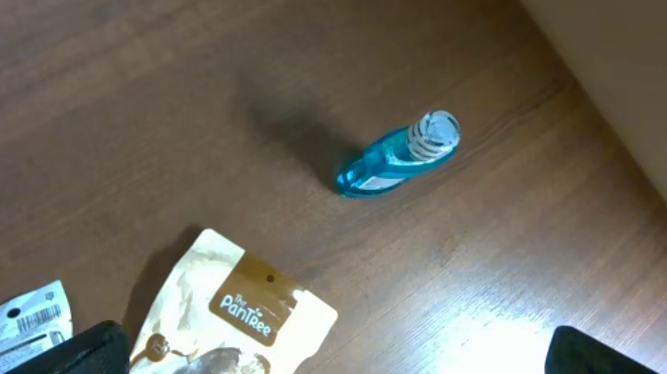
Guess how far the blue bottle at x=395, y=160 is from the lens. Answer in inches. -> Around 13.6 inches.
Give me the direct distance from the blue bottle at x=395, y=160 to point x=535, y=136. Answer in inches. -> They're about 11.4 inches apart.
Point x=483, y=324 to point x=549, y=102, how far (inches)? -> 11.7 inches
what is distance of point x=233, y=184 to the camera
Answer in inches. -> Roughly 17.6 inches.
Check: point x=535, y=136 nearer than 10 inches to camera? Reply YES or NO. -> NO.
